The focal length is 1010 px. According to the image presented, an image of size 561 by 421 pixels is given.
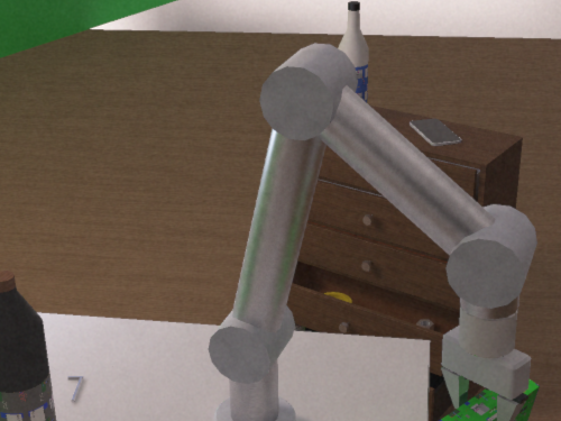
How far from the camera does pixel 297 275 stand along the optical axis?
2.82 meters

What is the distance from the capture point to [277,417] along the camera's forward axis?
4.899ft

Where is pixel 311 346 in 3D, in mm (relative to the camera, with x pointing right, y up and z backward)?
(53, -233, -1730)

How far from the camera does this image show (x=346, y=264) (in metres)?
2.65

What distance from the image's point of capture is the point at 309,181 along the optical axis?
128.6cm

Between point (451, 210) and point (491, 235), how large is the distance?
0.183 feet

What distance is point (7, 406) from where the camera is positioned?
1.36 m

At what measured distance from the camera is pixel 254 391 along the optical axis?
1.44 m

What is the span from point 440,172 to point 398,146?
0.06m

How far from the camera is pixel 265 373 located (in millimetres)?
1398

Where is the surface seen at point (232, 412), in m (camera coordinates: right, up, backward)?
(-0.070, -0.297, -1.481)

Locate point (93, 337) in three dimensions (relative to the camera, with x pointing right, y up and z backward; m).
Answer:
(-0.328, -0.223, -1.762)

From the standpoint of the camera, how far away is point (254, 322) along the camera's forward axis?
4.556 feet

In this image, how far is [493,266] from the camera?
1.21 m
